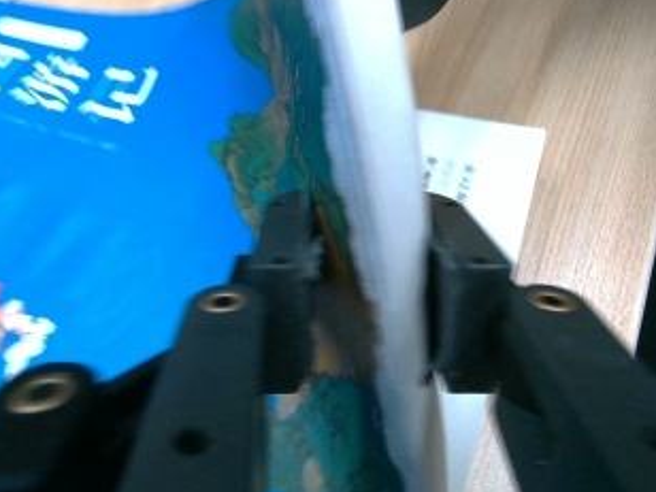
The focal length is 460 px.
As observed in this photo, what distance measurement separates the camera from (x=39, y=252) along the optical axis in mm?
178

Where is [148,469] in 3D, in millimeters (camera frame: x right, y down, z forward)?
(-18, 22, 46)

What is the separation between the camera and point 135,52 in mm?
222

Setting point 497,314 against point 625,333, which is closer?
point 497,314

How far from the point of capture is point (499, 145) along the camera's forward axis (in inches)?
7.04

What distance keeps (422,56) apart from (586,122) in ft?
0.247

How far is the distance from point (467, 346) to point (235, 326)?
0.128 feet

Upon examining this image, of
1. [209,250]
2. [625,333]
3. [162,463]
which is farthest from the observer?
[209,250]

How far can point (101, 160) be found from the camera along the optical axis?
0.196 meters

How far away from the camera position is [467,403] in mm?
135

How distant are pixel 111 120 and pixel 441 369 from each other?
0.613ft

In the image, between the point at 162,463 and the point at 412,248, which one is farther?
the point at 412,248

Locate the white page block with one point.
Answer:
[378, 201]

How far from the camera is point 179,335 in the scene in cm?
6.7

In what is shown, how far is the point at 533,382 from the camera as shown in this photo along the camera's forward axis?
61 mm

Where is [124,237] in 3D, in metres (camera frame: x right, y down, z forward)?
(-0.078, -0.003, 0.177)

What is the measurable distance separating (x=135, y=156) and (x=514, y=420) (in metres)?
0.178

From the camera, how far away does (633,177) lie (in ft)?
0.547
